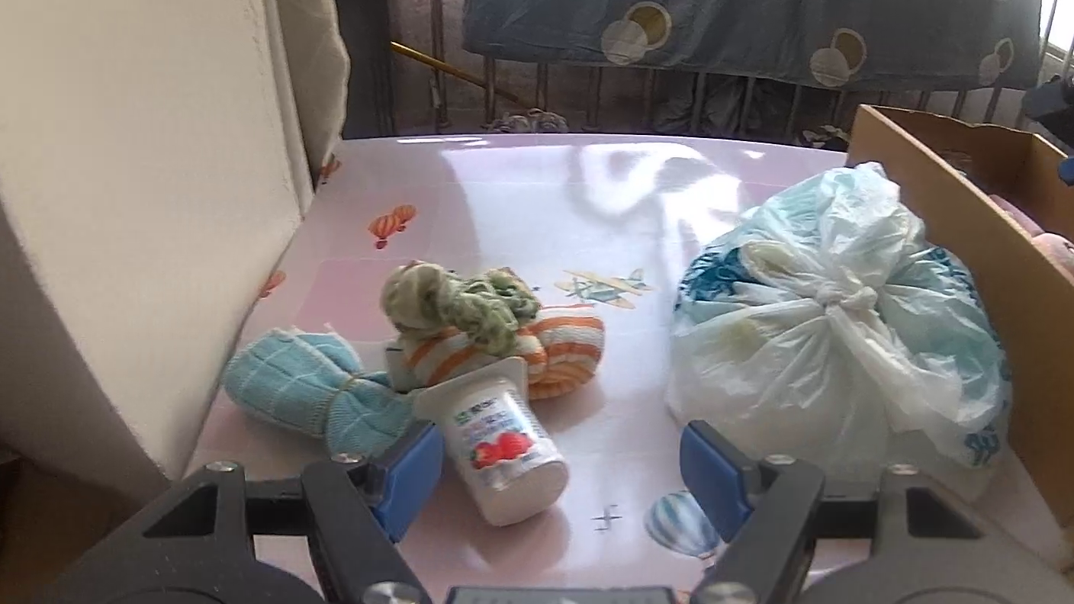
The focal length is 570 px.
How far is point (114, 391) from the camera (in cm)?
24.9
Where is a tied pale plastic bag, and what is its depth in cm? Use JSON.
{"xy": [837, 342], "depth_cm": 28.1}
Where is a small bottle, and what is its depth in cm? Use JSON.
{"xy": [510, 465], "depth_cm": 25.5}
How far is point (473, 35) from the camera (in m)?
1.38
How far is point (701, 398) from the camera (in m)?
0.31
